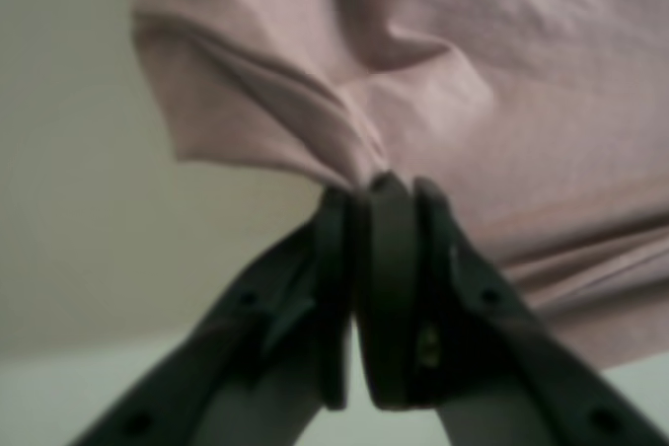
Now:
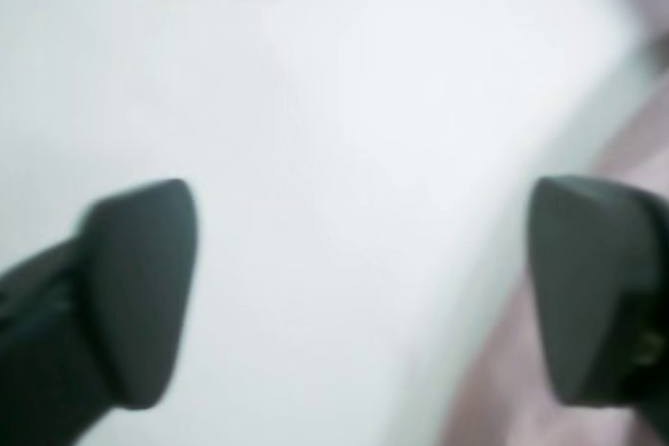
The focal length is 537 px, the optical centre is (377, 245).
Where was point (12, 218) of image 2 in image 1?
out of view
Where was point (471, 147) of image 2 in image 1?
out of view
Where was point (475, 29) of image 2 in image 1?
out of view
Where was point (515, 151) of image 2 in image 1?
out of view
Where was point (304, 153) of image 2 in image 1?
out of view
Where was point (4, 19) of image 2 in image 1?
out of view
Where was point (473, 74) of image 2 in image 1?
out of view
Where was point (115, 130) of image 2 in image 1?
out of view
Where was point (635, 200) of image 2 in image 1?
on the gripper
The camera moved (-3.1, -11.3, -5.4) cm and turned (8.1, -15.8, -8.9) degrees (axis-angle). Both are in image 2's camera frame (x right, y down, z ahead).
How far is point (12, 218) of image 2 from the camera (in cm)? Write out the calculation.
Same point in image 1: out of view, so can't triangulate
Depth by eye ~ 30.6 cm
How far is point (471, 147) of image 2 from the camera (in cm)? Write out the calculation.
Same point in image 1: out of view, so can't triangulate
Depth by eye ~ 26.8 cm
